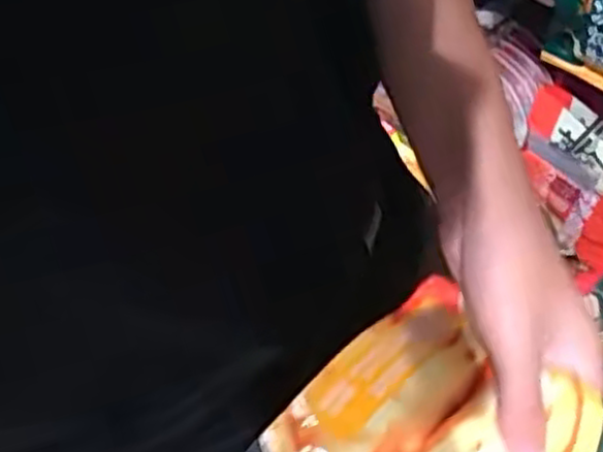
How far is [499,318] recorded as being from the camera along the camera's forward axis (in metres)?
0.342

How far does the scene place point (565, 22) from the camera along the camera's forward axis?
86.6cm

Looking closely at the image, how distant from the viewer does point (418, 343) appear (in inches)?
15.53

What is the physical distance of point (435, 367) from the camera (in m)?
0.382

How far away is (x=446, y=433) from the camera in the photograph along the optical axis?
35.9 centimetres

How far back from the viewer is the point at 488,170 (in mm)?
354

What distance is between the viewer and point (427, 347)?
0.391 metres
